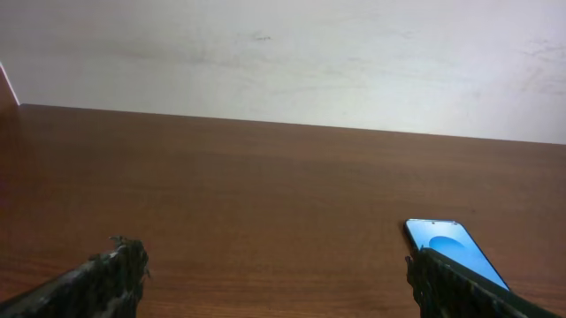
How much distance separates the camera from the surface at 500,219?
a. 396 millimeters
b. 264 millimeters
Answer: a. 396 millimeters
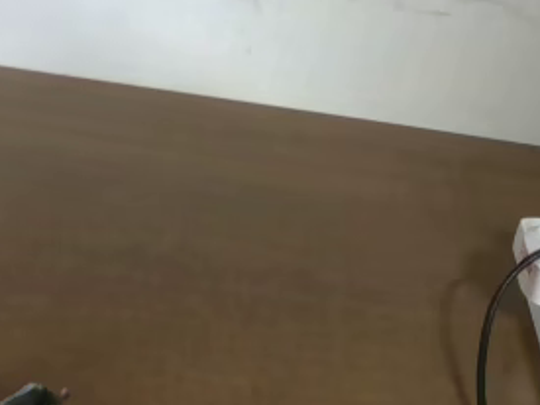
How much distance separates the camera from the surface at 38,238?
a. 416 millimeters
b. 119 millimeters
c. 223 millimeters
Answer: a. 416 millimeters
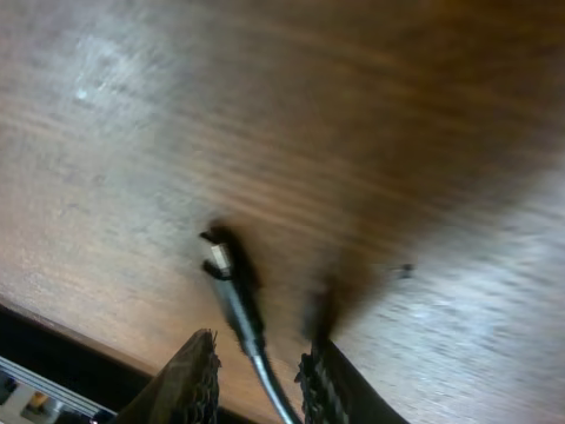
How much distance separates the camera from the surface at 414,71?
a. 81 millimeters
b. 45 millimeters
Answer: b. 45 millimeters
